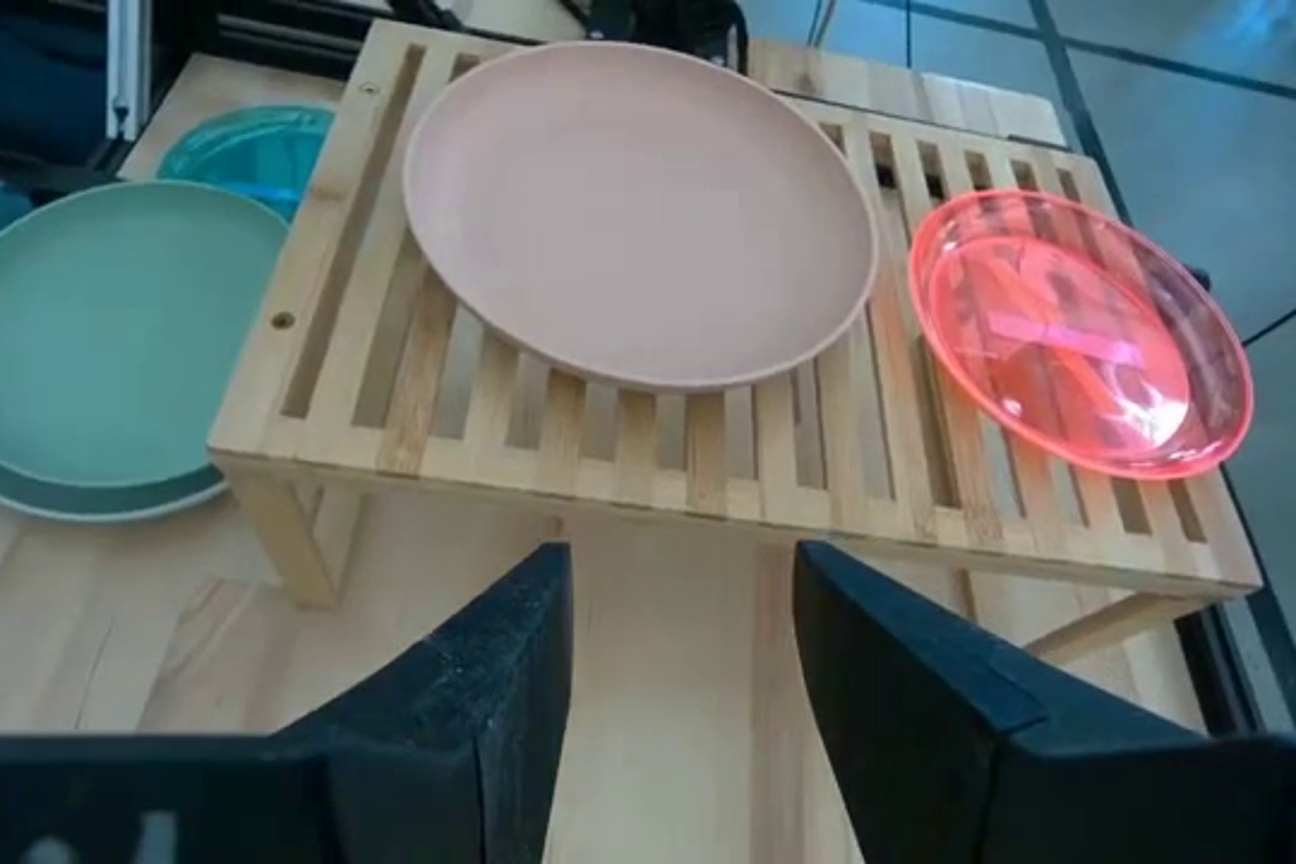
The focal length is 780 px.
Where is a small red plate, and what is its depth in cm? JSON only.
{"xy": [1081, 334], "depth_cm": 34.2}
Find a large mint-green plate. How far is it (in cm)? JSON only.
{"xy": [99, 308], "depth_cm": 46.2}
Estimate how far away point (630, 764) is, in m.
0.384
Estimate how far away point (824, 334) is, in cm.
28.0
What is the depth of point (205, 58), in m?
0.603
